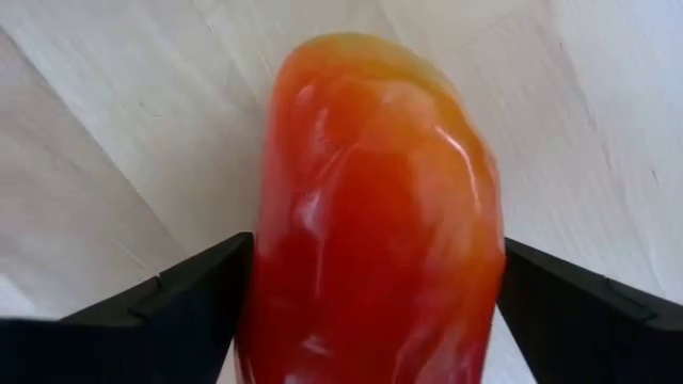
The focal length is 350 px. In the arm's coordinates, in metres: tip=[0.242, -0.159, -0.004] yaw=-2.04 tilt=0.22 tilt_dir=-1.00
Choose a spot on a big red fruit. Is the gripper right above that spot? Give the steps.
Big red fruit: at (372, 213)
Spot straight below the gripper: (373, 249)
Gap right in the image ≈ -0.009 m
Gap up in the image ≈ 0.021 m
Image right, in the arm's axes = (cos(yaw), sin(yaw)) = (cos(-2.04), sin(-2.04)) = (-0.452, -0.892)
Image up, in the arm's axes = (-sin(yaw), cos(yaw)) = (0.892, -0.452)
Move = gap right × image right + gap up × image up = -0.009 × (-0.452, -0.892) + 0.021 × (0.892, -0.452) = (0.023, -0.001) m
Target = tip + move = (0.242, -0.159) + (0.023, -0.001) = (0.265, -0.160) m
Distance to move = √(0.023² + (-0.001)²) = 0.023 m
Lined up (within 0.02 m)? 0.023 ≥ 0.02, so no
